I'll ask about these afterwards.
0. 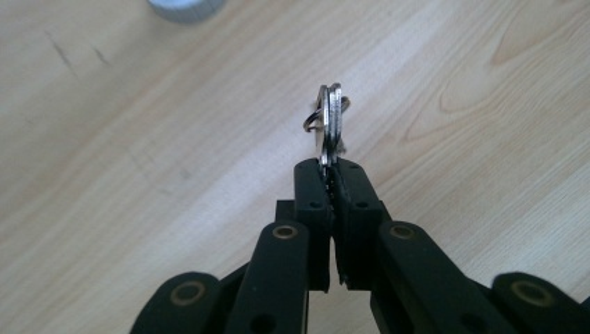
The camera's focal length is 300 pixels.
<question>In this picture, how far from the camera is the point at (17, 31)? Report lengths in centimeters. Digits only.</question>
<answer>20</answer>
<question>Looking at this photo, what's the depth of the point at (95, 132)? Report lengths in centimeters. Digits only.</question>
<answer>19</answer>
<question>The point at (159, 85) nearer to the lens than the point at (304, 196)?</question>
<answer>No.</answer>
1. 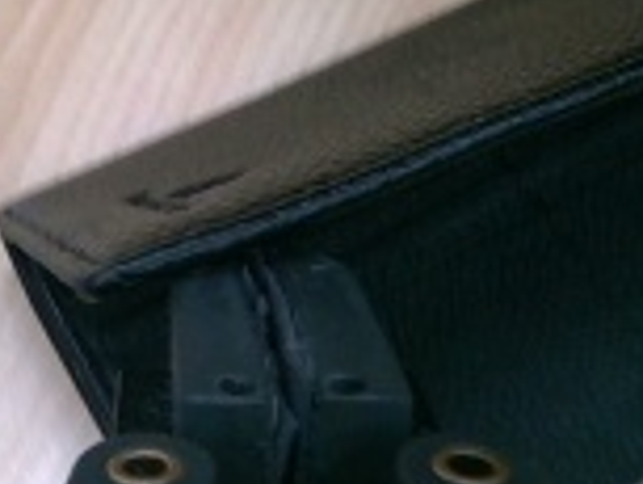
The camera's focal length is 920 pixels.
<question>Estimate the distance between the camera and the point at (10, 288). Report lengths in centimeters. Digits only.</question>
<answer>17</answer>
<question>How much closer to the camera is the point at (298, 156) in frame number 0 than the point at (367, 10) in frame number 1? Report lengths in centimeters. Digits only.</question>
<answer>4</answer>
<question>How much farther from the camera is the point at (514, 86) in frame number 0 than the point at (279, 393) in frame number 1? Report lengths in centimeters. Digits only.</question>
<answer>9</answer>
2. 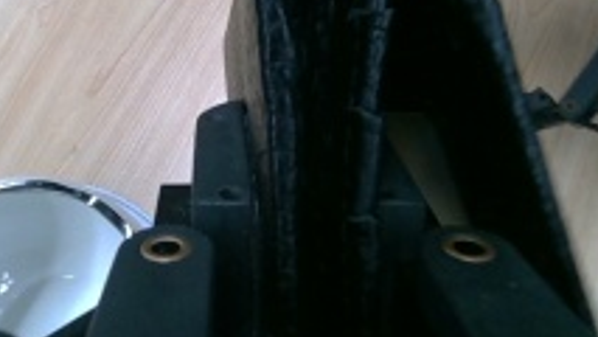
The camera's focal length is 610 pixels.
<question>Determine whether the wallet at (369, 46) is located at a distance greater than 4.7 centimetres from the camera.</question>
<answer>Yes.</answer>
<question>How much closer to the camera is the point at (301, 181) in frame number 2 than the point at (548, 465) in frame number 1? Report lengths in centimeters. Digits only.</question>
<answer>9</answer>
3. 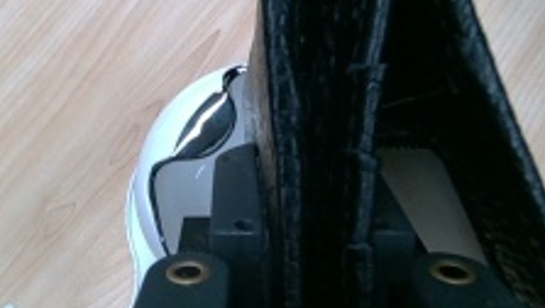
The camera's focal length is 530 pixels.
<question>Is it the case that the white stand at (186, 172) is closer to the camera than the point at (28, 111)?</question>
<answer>Yes.</answer>
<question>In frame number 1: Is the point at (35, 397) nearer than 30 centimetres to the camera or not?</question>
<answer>Yes.</answer>
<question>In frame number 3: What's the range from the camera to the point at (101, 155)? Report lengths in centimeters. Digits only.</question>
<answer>38</answer>
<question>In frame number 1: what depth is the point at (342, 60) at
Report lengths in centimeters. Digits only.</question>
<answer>21</answer>
